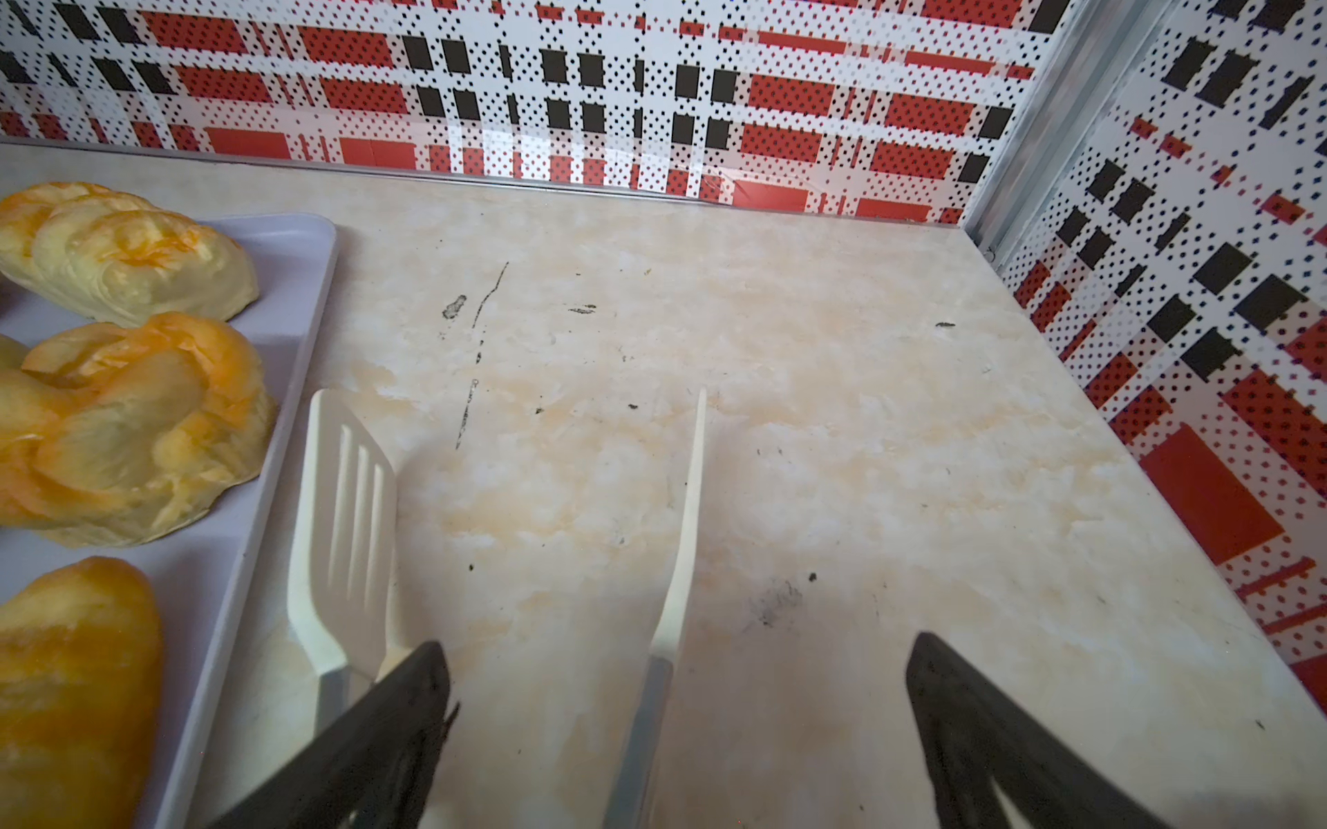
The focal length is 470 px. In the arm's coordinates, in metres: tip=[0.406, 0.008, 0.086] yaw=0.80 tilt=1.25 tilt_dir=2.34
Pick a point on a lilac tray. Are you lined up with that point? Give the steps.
Lilac tray: pixel (195, 565)
Going straight down, the gripper lands at: (648, 749)
Offset right in the image ≈ -0.165 m
Offset up in the image ≈ 0.049 m
Image right, in the arm's axes = (cos(yaw), sin(yaw)) = (cos(0.80), sin(0.80)) = (0.697, 0.717)
Image up, in the arm's axes = (-sin(yaw), cos(yaw)) = (-0.717, 0.697)
Move = offset right * image right + offset up * image up = -0.165 * (0.697, 0.717) + 0.049 * (-0.717, 0.697) = (-0.150, -0.084) m
Goal = tip + move = (0.406, 0.008) + (-0.150, -0.084) = (0.256, -0.076) m
Distance to move = sqrt((-0.150)^2 + (-0.084)^2) = 0.172 m
Lined up (within 0.02 m)? 0.172 >= 0.02, so no
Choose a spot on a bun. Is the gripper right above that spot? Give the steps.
Bun: pixel (135, 412)
Going straight down, the gripper lands at: (648, 749)
Offset right in the image ≈ -0.171 m
Offset up in the image ≈ 0.075 m
Image right, in the arm's axes = (cos(yaw), sin(yaw)) = (cos(0.80), sin(0.80)) = (0.697, 0.717)
Image up, in the arm's axes = (-sin(yaw), cos(yaw)) = (-0.717, 0.697)
Move = offset right * image right + offset up * image up = -0.171 * (0.697, 0.717) + 0.075 * (-0.717, 0.697) = (-0.173, -0.070) m
Goal = tip + move = (0.406, 0.008) + (-0.173, -0.070) = (0.233, -0.062) m
Distance to move = sqrt((-0.173)^2 + (-0.070)^2) = 0.187 m
Lined up (within 0.02 m)? 0.187 >= 0.02, so no
